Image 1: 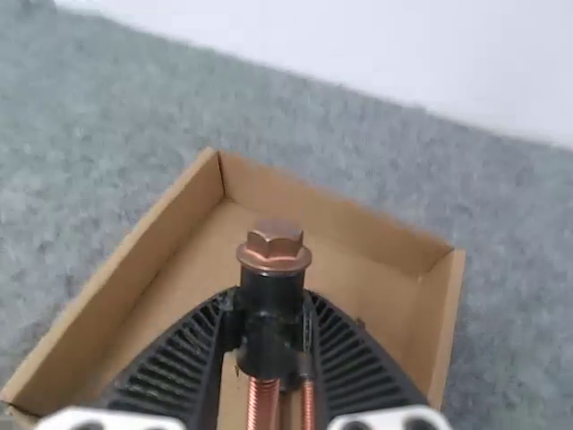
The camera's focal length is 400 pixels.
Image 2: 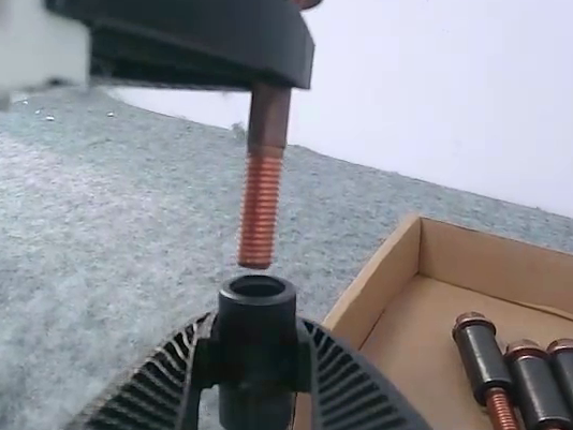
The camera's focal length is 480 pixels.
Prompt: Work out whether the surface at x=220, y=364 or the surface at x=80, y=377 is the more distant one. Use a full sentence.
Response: Comparing how far the surface at x=220, y=364 and the surface at x=80, y=377 are from the camera, the farther is the surface at x=80, y=377.

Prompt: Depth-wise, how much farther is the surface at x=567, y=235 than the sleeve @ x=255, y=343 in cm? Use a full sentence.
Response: The distance from the camera to the surface at x=567, y=235 minus the distance to the sleeve @ x=255, y=343 comes out to 25.4 centimetres.

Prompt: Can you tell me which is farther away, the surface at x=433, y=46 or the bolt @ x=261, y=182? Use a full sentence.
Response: In this photo, of the surface at x=433, y=46 and the bolt @ x=261, y=182, the more distant one is the surface at x=433, y=46.

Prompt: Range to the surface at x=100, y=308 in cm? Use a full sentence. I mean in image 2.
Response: The distance from the camera to the surface at x=100, y=308 is 26.3 centimetres.

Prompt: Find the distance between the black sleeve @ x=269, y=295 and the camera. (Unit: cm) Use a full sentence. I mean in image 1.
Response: The black sleeve @ x=269, y=295 appears at a camera distance of 10.8 centimetres.

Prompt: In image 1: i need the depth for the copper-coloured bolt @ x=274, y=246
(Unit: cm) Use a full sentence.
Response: The camera is separated from the copper-coloured bolt @ x=274, y=246 by 10.7 centimetres.

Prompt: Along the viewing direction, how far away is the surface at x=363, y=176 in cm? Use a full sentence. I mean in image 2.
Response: The depth of the surface at x=363, y=176 is 46.1 centimetres.

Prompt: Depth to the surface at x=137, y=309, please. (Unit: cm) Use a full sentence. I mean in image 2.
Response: The z-distance from the camera to the surface at x=137, y=309 is 26.3 centimetres.

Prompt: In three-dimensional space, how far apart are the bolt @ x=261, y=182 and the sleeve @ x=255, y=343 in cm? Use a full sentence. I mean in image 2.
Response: The direct distance between the bolt @ x=261, y=182 and the sleeve @ x=255, y=343 works out to 3.8 centimetres.

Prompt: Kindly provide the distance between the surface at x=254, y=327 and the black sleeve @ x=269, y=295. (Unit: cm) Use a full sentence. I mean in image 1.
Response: The Euclidean distance from the surface at x=254, y=327 to the black sleeve @ x=269, y=295 measures 1.1 centimetres.

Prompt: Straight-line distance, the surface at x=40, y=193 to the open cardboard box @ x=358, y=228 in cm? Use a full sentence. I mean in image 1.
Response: Measured point to point, the surface at x=40, y=193 and the open cardboard box @ x=358, y=228 are 20.6 centimetres apart.

